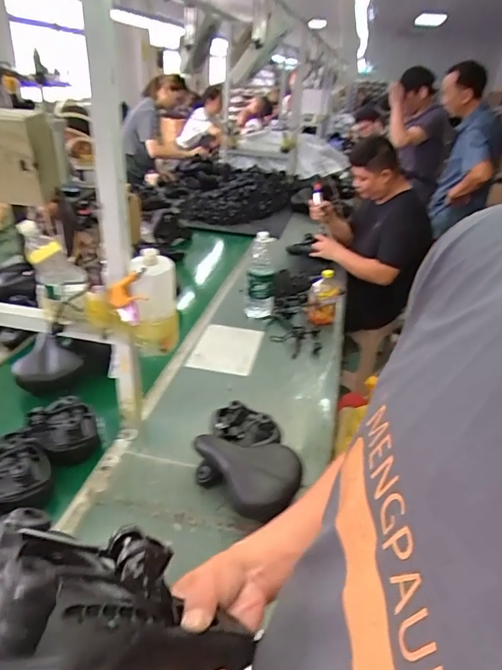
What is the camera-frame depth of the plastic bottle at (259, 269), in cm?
169.3
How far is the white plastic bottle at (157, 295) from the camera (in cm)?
100.2
